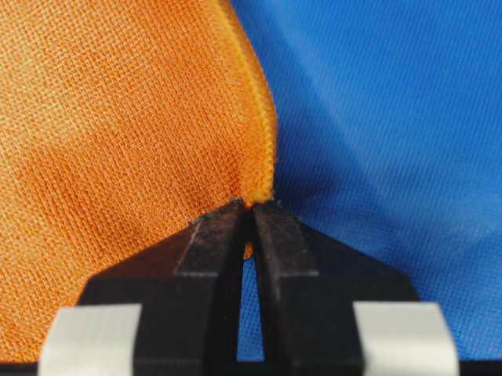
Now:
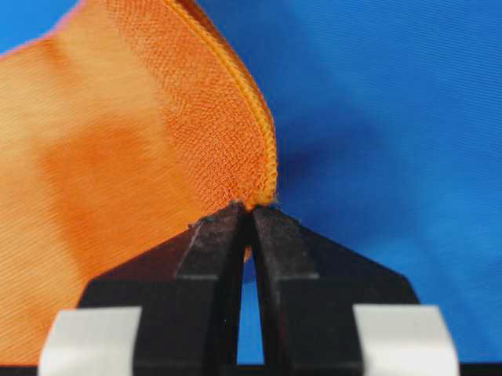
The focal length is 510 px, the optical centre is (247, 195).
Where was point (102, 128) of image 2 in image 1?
out of view
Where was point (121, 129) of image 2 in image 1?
out of view
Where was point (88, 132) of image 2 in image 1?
out of view
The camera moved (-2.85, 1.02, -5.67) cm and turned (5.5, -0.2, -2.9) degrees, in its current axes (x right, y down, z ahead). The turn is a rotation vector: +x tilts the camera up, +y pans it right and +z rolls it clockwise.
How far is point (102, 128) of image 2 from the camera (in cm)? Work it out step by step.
Match in image 1: out of view, so can't triangulate
Depth by eye ≈ 22.1 cm
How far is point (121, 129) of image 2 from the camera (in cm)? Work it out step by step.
Match in image 1: out of view, so can't triangulate
Depth by eye ≈ 22.1 cm
